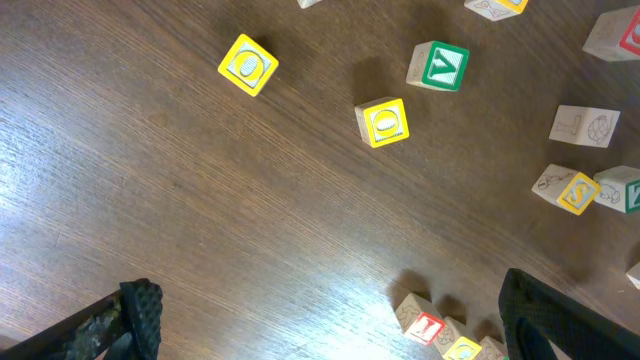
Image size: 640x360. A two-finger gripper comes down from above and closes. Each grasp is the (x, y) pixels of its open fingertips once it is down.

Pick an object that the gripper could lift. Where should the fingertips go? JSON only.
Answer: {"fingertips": [[220, 44], [280, 89]]}

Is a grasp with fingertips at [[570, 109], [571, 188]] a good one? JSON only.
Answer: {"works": false, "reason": "finger_hits_object"}

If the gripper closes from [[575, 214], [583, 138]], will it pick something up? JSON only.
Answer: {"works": false, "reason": "blocked"}

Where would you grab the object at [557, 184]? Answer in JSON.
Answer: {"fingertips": [[556, 156], [563, 210]]}

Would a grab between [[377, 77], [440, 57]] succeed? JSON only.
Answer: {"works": false, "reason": "misses"}

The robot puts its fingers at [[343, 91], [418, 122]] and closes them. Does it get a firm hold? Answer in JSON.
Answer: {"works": true}

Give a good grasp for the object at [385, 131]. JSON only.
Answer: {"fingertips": [[346, 129], [408, 110]]}

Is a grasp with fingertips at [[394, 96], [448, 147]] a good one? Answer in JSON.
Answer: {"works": false, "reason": "misses"}

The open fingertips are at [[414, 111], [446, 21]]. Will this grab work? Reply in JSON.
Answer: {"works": true}

